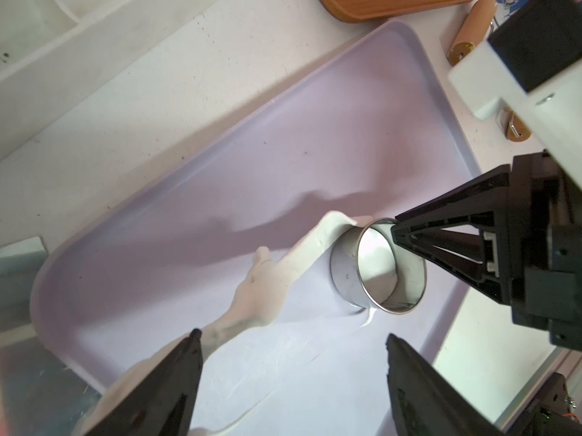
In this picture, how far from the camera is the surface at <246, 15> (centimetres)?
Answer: Looks like 18.4 centimetres.
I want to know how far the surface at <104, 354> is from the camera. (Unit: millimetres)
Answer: Close to 134 millimetres.
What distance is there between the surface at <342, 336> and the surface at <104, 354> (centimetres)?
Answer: I get 16.2 centimetres.
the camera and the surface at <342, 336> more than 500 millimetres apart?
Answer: no
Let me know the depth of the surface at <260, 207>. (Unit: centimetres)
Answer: Approximately 17.8 centimetres.
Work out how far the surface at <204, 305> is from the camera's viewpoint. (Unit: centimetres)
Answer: The depth is 15.8 centimetres.
